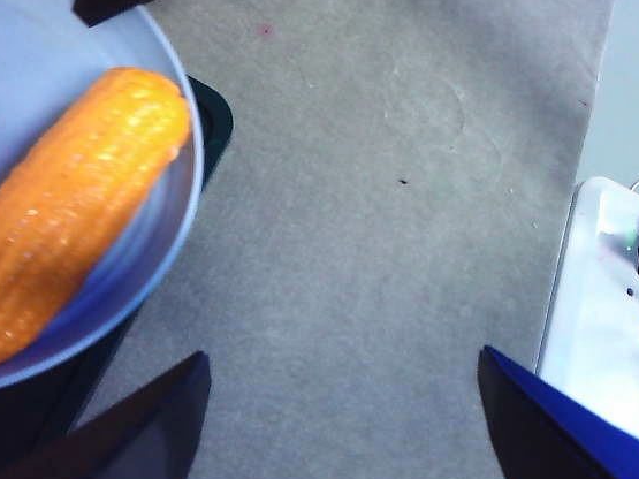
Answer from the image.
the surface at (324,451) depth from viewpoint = 29.2 cm.
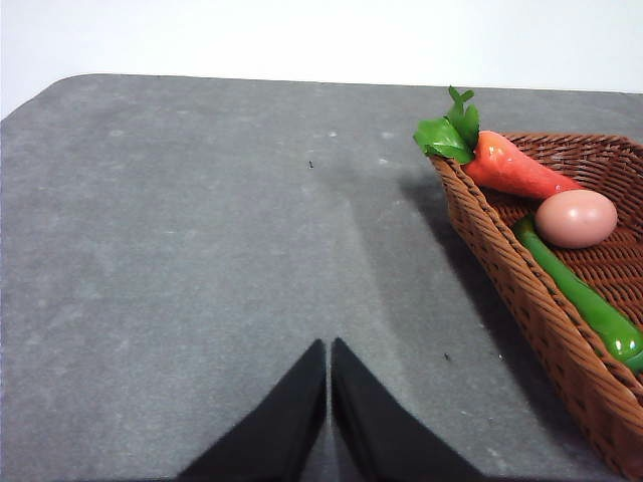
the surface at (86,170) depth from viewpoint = 44.3 cm.
